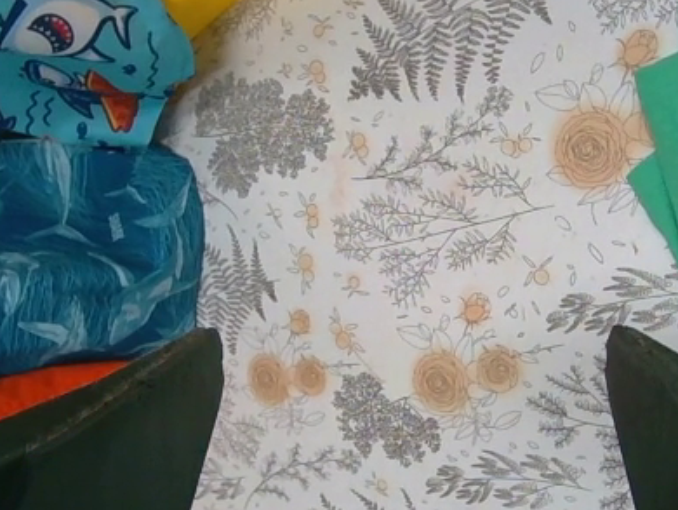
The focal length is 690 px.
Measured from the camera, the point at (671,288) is 13.4 inches away.
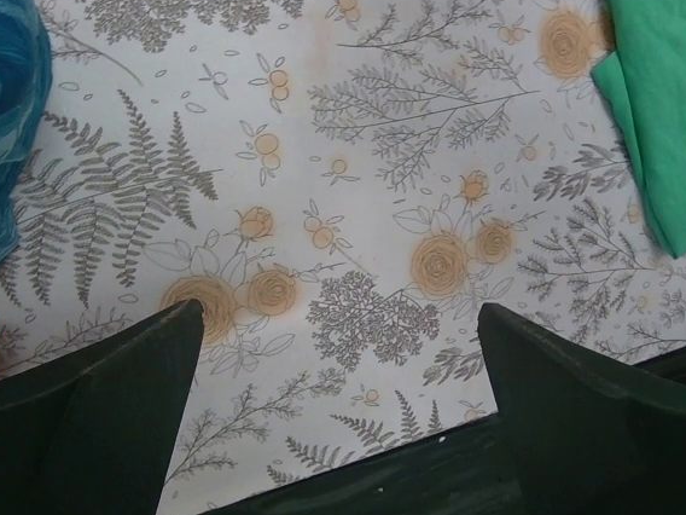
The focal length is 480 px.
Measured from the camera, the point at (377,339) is 11.4 inches away.
